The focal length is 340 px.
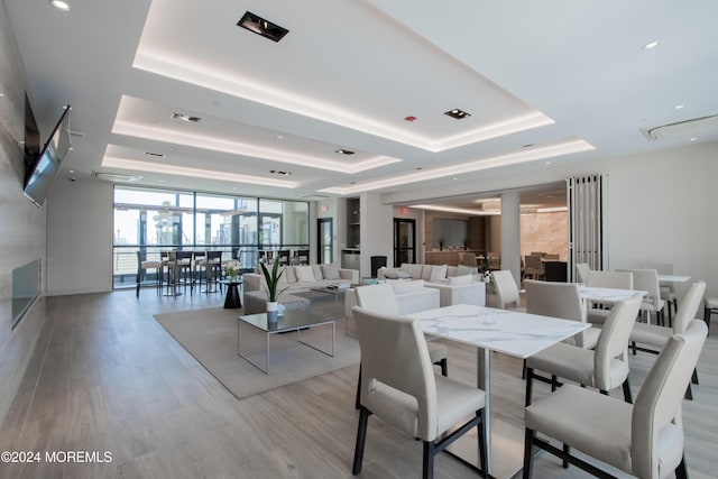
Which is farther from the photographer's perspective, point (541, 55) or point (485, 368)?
point (541, 55)

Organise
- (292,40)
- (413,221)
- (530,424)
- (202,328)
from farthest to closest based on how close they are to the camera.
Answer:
(413,221) → (202,328) → (292,40) → (530,424)

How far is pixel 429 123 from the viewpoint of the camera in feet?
16.3

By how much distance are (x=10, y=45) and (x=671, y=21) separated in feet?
15.9

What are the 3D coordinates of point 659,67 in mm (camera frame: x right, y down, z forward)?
(2699, -1544, 3043)

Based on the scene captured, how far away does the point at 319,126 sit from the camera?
4535 mm

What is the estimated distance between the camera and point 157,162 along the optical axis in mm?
7121

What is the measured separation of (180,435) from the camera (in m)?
2.35

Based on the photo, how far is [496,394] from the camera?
9.70 ft

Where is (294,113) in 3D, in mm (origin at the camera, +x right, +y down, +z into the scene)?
(-789, -1536, 4137)

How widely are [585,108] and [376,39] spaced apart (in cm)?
265

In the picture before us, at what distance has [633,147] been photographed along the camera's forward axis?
5.56 meters

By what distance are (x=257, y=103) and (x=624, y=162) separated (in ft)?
20.8

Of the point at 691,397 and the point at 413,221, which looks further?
the point at 413,221

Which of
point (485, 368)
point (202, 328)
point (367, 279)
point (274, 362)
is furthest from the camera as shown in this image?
point (367, 279)

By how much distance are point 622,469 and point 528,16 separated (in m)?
2.69

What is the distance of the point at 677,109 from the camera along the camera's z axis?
393 centimetres

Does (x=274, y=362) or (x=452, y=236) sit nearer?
(x=274, y=362)

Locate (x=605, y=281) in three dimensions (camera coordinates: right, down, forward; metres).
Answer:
(3.19, 0.54, 4.38)

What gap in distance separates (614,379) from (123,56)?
4.39 metres

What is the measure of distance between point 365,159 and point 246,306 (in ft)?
12.7

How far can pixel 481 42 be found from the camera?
262cm

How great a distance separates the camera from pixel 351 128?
470cm
